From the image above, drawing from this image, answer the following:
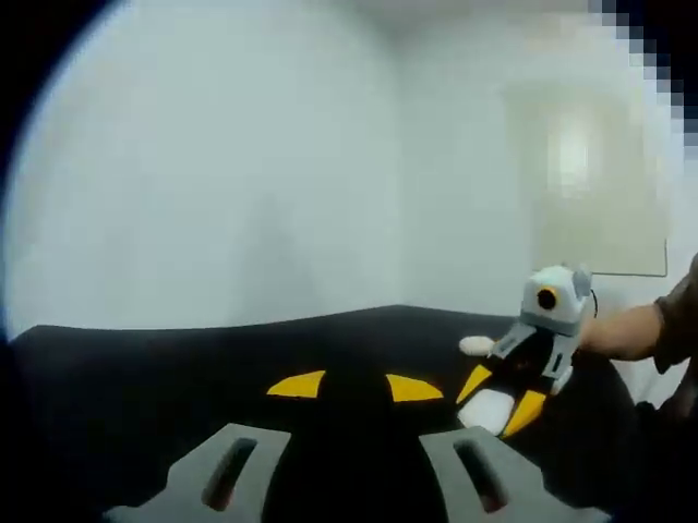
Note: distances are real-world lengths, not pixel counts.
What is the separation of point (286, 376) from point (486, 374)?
0.23 m

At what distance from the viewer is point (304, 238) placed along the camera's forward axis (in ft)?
1.93

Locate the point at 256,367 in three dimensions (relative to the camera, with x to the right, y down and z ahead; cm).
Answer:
(-13.2, 13.1, 26.4)

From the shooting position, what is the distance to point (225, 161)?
42.5 centimetres

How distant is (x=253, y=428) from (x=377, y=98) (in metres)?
1.00

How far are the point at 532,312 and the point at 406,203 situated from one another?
29.10 inches

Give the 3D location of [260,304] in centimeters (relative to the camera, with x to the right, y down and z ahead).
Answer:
(-23.2, 8.8, 51.6)

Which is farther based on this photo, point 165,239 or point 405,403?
point 165,239

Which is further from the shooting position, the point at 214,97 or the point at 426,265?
the point at 426,265

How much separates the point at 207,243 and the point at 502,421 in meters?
0.56

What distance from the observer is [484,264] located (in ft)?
2.24

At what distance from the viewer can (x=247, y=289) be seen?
491 millimetres

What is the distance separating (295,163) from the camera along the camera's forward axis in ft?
1.80

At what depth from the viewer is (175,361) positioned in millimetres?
223

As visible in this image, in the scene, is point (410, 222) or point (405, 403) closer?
point (405, 403)

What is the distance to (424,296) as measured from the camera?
0.83m

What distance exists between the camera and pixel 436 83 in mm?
730
